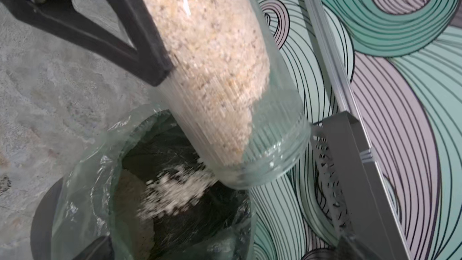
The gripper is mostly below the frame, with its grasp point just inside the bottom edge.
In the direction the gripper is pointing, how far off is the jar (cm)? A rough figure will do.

5

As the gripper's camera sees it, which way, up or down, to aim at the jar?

up

